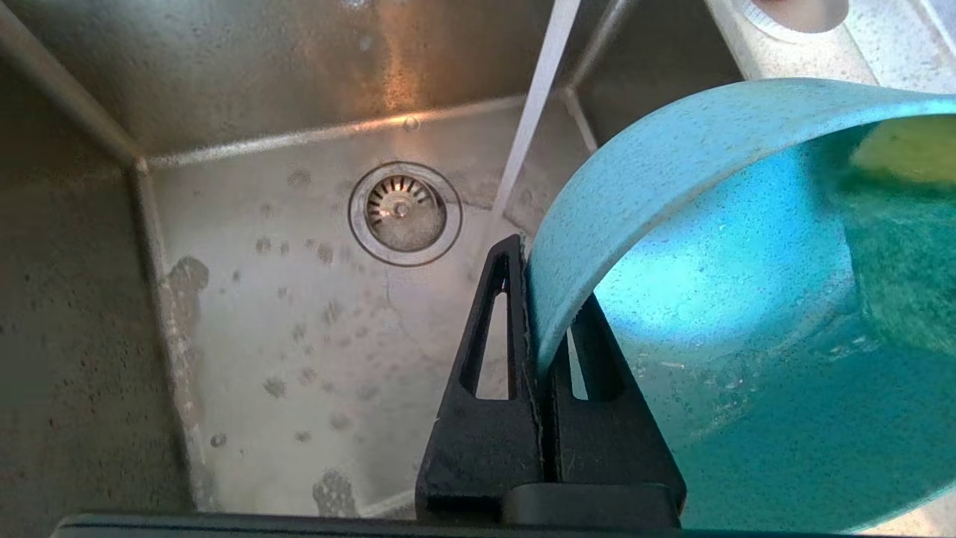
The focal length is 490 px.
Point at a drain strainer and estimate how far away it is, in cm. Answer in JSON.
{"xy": [403, 204], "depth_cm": 54.2}
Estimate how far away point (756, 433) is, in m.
0.15
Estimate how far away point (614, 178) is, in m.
0.11
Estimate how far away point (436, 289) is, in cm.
52.6
